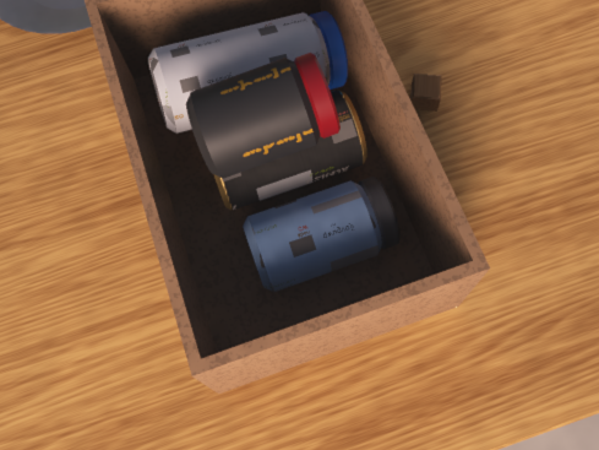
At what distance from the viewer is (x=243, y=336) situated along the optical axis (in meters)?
0.573

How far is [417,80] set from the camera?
0.615 metres

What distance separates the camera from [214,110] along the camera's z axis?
0.476 meters

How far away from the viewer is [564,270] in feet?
1.916

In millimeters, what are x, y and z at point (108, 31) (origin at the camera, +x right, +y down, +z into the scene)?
(-153, -155, 560)

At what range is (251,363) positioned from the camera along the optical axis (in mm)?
484

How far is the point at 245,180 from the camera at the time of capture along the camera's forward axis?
0.554m

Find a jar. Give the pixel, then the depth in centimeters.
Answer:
[262, 114], 47.5 centimeters

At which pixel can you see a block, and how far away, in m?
[425,92], 0.611 m

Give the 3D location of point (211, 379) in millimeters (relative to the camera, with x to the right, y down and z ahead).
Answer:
(-59, 103, 486)

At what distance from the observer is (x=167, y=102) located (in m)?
0.522

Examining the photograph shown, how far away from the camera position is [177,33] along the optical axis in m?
0.608
